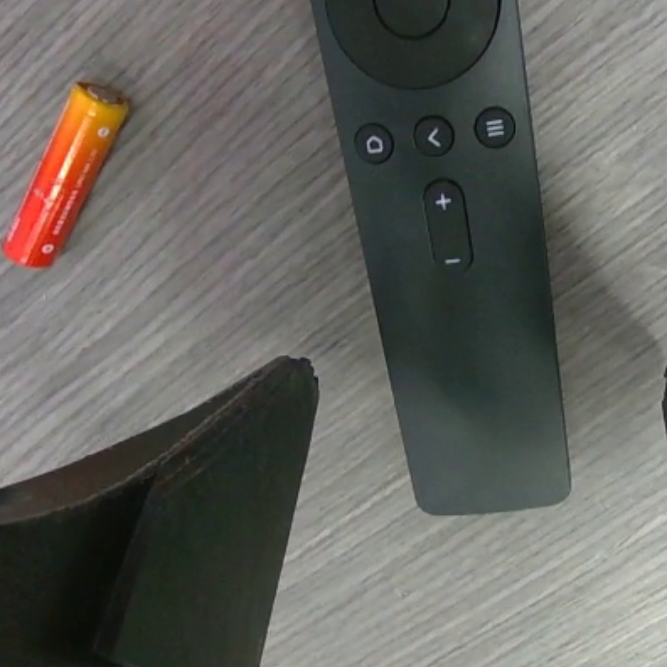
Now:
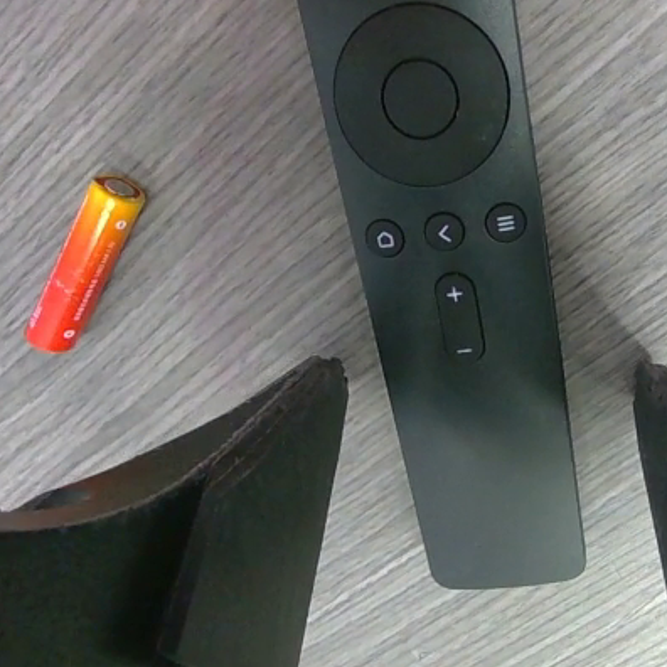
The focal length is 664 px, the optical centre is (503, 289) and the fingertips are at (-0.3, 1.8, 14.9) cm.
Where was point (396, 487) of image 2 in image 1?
[382, 415]
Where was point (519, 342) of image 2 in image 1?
[507, 254]
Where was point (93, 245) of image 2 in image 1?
[75, 152]
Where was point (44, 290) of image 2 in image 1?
[23, 201]
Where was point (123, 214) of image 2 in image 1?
[106, 121]
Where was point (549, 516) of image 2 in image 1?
[535, 442]
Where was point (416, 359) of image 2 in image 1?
[404, 272]
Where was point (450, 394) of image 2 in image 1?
[437, 309]
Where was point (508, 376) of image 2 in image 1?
[495, 289]
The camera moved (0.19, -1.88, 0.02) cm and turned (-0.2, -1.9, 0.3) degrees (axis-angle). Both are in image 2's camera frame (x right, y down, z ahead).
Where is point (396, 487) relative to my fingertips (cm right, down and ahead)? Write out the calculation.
Match in image 1: (382, 415)
Lens distortion: small
Corrected for the turn = (382, 415) rotated by (0.2, 1.9, -0.3) degrees = (405, 412)
Shift in y = 412 - 487 = -75 px
Pixels from centre = 412 - 289 = 123 px
Depth = (focal length * move down - pixels from centre * move ahead) / shift = (664 * (-1.88) - 123 * 0.02) / (-75) = (-1248.32 - 2.46) / (-75) = -1250.78 / (-75) = 16.7 cm
Right of the camera = (x - centre x) * depth / focal length = (396 - 503) * 16.7 / 664 = -2.7 cm
Down from the camera = (y - centre y) * depth / focal length = (487 - 289) * 16.7 / 664 = 5.0 cm
Offset = (right, down, depth) - fingertips = (-2.7, 5.0, 16.7) - (-0.3, 1.8, 14.9) = (-2.4, 3.2, 1.8) cm
Between the fingers? no
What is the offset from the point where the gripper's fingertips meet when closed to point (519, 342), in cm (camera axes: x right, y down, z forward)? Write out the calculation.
Match in image 1: (507, 254)
Lens distortion: small
Corrected for the turn = (507, 254) rotated by (0.2, 1.9, -0.3) degrees = (529, 252)
Shift in y = 252 - 342 = -90 px
Pixels from centre = 252 - 289 = -37 px
Depth = (focal length * move down - pixels from centre * move ahead) / shift = (664 * (-1.88) - (-37) * 0.02) / (-90) = (-1248.32 - (-0.74)) / (-90) = -1247.58 / (-90) = 13.9 cm
Right of the camera = (x - centre x) * depth / focal length = (519 - 503) * 13.9 / 664 = 0.3 cm
Down from the camera = (y - centre y) * depth / focal length = (342 - 289) * 13.9 / 664 = 1.1 cm
Offset = (right, down, depth) - fingertips = (0.3, 1.1, 13.9) - (-0.3, 1.8, 14.9) = (0.6, -0.7, -1.0) cm
Between the fingers? maybe
